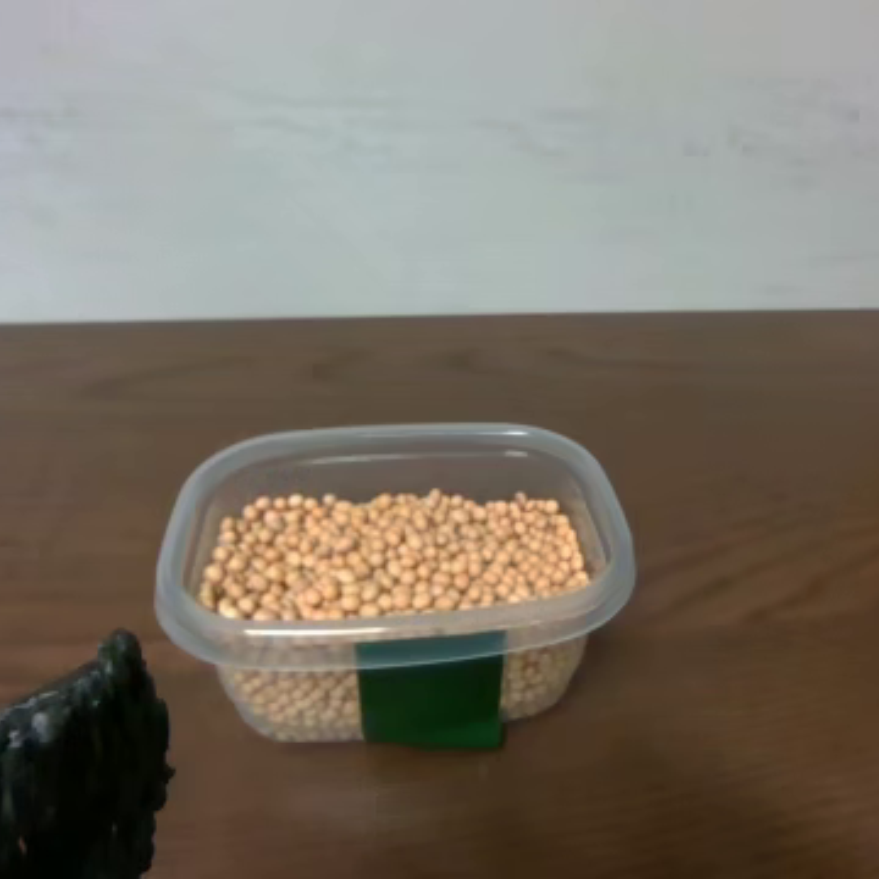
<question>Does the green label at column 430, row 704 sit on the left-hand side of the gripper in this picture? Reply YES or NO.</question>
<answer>YES.</answer>
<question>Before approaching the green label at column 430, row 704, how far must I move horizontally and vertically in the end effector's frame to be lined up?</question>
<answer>3.7 cm to the left, 11.8 cm down.</answer>
